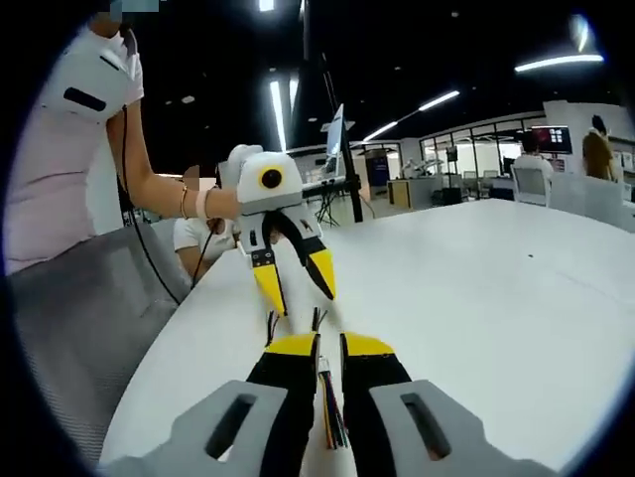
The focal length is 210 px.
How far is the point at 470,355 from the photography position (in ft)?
0.401

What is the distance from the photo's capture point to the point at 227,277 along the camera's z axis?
1.284 feet

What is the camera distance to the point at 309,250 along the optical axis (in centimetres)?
20.8

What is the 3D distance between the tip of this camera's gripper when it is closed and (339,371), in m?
0.052

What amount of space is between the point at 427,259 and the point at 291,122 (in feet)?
16.376

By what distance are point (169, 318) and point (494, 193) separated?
197.98 inches

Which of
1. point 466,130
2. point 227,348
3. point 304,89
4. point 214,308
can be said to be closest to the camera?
point 227,348

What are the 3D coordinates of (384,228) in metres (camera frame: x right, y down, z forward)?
(0.164, -0.040, 0.559)

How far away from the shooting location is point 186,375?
143mm

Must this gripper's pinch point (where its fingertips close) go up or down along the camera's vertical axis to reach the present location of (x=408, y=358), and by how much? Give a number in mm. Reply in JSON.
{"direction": "down", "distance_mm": 40}

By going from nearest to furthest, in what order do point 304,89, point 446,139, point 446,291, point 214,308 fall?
point 446,291 < point 214,308 < point 304,89 < point 446,139

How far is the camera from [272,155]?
215 millimetres

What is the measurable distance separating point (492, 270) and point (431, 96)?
16.223ft

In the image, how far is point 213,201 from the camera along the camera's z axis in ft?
0.937

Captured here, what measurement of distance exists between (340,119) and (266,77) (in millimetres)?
2605

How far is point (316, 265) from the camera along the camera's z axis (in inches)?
7.78

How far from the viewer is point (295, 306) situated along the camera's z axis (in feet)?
0.842

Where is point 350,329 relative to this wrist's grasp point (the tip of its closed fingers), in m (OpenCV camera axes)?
(0.015, 0.032, 0.070)

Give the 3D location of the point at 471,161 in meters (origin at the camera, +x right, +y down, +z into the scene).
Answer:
(4.035, -2.221, 4.399)

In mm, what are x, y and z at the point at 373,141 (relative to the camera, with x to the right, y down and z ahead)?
(1390, -2861, 5357)

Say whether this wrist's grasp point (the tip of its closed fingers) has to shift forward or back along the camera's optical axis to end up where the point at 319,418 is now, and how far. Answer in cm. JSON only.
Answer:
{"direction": "back", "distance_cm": 2.3}

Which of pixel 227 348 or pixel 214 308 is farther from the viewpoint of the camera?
pixel 214 308

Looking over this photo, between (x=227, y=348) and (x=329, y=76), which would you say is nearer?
(x=227, y=348)

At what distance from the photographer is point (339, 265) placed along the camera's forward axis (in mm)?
361

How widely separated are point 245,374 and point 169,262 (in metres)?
0.318

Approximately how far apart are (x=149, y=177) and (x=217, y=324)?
304 mm

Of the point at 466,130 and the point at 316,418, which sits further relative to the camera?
the point at 466,130
